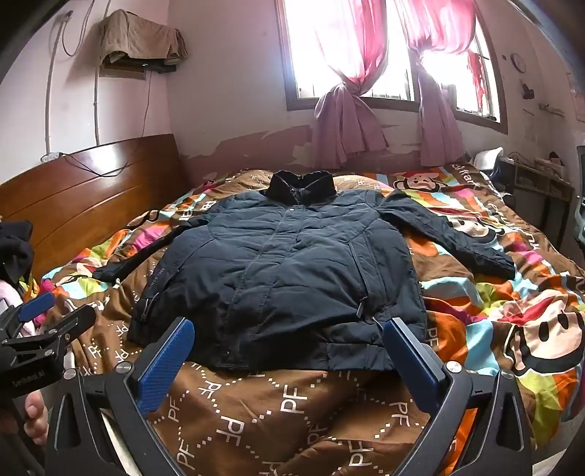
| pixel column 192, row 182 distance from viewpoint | 159 cm. |
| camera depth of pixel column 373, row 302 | 30 cm. |
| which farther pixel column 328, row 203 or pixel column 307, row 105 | Pixel column 307, row 105. |
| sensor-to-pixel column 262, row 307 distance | 30 cm. |
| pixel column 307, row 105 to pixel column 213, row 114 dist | 66 cm. |
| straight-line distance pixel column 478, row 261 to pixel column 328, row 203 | 47 cm. |
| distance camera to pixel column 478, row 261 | 41 cm. |
